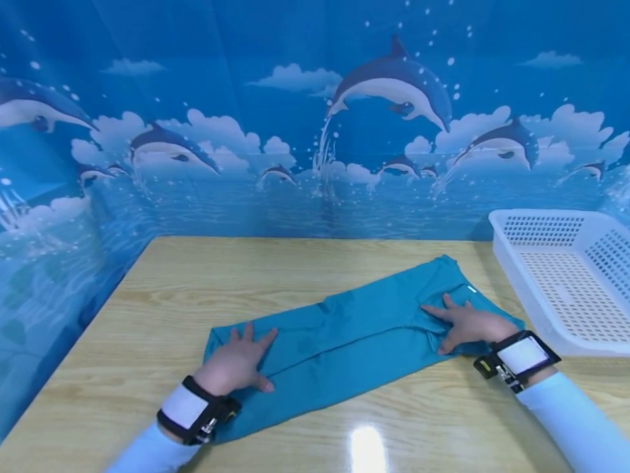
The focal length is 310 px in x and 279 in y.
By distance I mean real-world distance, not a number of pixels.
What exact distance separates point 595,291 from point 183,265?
2.786 feet

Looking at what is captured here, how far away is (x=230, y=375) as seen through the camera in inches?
15.33

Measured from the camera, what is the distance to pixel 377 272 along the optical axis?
64.3 centimetres

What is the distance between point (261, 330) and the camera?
0.551m

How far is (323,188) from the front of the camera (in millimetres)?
628

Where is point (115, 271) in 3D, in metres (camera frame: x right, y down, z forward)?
(-0.433, 0.085, 0.706)

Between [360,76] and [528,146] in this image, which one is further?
[528,146]

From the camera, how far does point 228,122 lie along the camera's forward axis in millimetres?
514

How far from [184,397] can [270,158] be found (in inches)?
16.44

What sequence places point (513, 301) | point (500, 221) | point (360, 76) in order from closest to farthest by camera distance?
point (360, 76) < point (513, 301) < point (500, 221)

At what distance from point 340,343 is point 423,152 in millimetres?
388

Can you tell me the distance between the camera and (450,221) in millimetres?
679

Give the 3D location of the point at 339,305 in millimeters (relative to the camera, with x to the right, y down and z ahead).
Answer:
(47, 144, 584)

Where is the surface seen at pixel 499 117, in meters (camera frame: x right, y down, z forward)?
(0.295, -0.211, 0.482)

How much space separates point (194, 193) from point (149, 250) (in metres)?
0.202

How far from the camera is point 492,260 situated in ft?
2.194

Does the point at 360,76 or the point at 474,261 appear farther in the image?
the point at 474,261

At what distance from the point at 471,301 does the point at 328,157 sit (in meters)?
0.403

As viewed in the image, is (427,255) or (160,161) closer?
(160,161)

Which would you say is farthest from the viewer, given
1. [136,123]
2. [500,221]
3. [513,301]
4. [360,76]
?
[500,221]

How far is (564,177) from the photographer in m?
0.574

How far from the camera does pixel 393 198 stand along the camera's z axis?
622 millimetres

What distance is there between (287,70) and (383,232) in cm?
41.9
